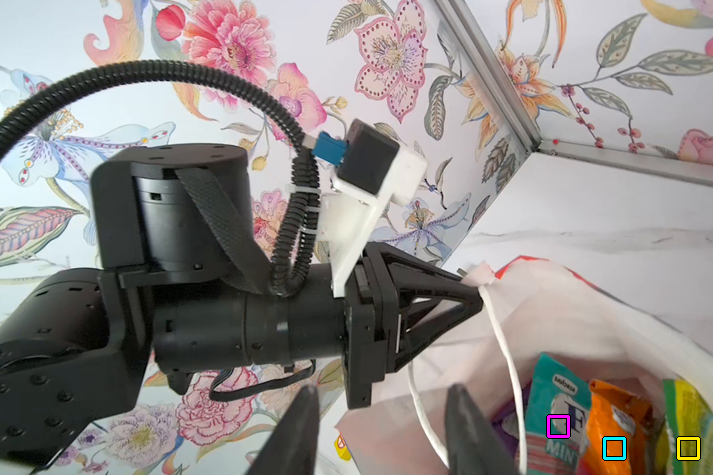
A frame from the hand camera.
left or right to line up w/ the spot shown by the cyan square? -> Easy: right.
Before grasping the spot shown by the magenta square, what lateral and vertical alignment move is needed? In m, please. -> 0.142 meters to the right and 0.179 meters down.
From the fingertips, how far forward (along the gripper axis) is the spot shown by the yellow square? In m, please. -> The spot shown by the yellow square is 0.074 meters ahead.
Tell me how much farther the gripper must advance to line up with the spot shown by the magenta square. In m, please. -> That'd be 0.112 meters.
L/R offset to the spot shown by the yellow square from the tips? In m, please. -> It's 0.201 meters to the right.
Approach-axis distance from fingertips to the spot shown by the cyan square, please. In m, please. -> Something like 0.072 meters.
